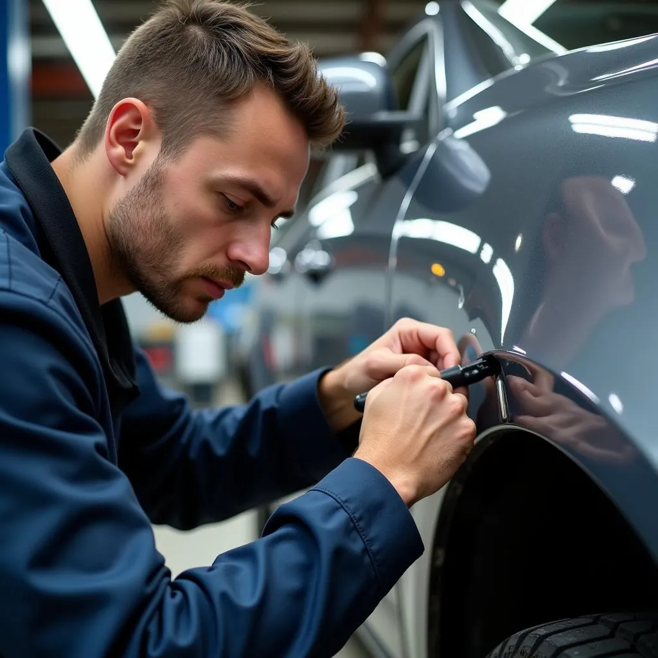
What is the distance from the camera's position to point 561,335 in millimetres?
654

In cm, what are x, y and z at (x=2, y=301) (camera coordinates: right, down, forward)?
(-29, -2, 71)

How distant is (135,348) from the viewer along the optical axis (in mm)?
1344

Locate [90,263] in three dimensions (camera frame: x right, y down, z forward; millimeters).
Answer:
(-290, -80, 975)

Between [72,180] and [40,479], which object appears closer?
[40,479]

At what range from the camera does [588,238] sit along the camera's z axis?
2.21 feet

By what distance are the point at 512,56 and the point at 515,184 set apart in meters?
0.52

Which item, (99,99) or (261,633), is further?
(99,99)

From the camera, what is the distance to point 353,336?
1.30 meters

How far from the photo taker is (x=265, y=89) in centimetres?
99

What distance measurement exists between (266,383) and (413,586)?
1528mm

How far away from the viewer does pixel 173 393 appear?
139 centimetres

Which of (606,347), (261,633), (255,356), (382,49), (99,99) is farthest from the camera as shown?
(382,49)

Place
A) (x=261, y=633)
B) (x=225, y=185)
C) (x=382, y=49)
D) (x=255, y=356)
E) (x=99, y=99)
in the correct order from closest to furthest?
(x=261, y=633) → (x=225, y=185) → (x=99, y=99) → (x=255, y=356) → (x=382, y=49)

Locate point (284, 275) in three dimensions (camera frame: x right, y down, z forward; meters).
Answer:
(-0.13, -0.16, 2.37)

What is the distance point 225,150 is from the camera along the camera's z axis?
3.11 feet

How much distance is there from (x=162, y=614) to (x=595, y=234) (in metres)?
0.50

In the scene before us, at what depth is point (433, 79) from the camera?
139 centimetres

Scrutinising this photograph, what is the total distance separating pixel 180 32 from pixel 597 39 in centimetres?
64

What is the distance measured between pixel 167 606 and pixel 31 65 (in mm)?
9406

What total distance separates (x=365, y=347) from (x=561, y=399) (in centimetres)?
59

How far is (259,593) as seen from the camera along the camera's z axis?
0.73 m

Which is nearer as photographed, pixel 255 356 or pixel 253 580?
pixel 253 580
